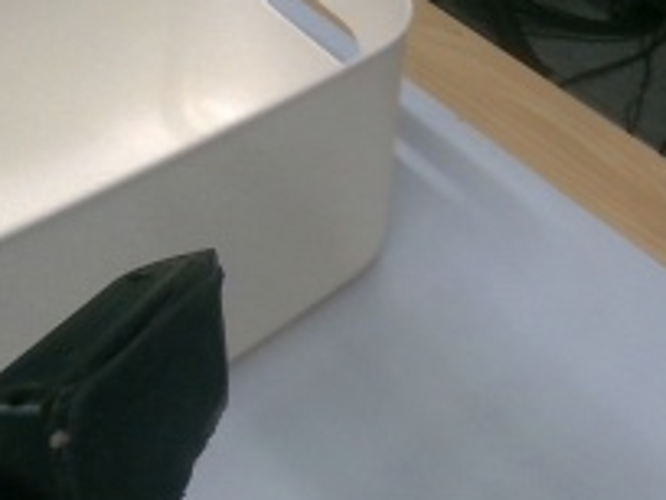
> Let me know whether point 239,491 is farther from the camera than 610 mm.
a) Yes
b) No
b)
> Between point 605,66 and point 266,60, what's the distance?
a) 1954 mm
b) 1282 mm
b)
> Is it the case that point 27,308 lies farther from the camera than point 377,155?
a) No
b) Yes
a)
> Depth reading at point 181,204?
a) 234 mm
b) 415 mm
a)
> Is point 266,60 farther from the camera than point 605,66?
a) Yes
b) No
b)
